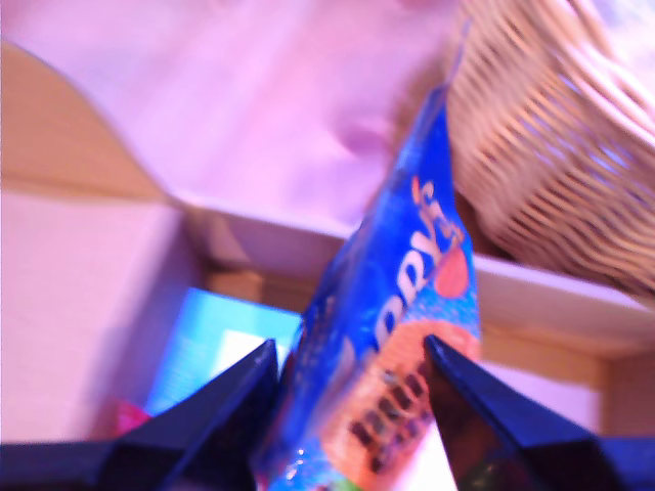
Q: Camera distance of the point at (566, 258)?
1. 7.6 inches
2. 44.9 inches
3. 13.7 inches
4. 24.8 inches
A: 1. 7.6 inches
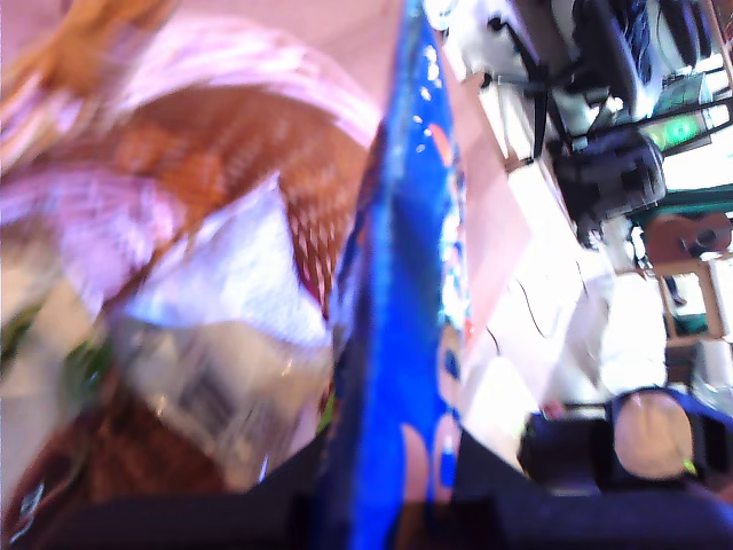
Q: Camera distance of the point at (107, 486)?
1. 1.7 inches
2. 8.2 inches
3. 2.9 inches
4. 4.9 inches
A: 2. 8.2 inches
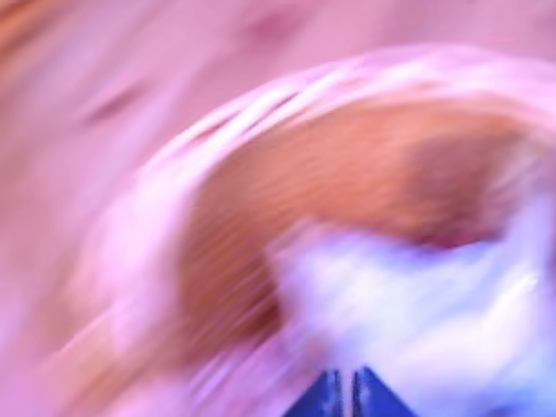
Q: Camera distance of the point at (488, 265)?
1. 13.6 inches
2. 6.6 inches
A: 1. 13.6 inches
